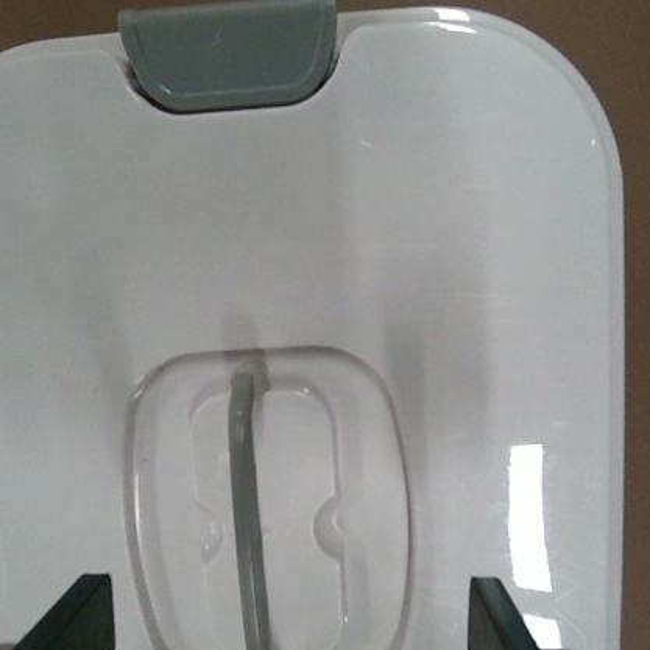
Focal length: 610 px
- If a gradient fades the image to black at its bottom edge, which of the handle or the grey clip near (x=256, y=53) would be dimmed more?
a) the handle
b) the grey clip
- a
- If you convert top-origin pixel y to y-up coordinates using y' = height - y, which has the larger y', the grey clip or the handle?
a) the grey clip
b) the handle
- a
